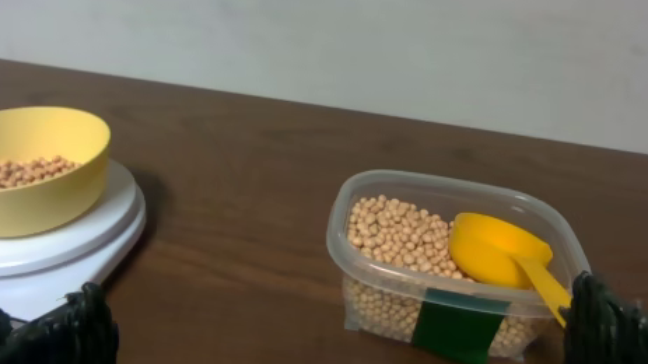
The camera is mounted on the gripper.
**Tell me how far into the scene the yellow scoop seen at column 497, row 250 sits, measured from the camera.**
Its depth is about 27.3 centimeters.

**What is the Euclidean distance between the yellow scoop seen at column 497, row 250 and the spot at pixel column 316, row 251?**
I get 14.8 centimeters.

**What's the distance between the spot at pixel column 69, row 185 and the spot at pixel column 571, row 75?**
approx 56.5 centimeters

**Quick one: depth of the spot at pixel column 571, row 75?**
56.2 centimeters from the camera.

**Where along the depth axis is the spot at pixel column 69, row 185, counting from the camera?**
About 28.7 centimeters from the camera.

